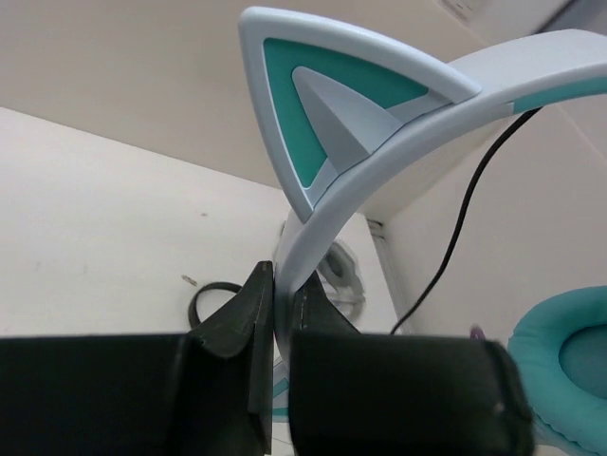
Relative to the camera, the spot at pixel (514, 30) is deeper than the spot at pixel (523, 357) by 24.8 in.
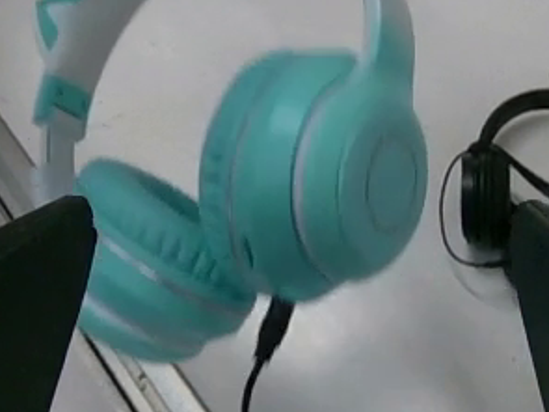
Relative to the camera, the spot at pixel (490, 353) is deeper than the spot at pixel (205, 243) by 9.9 in.
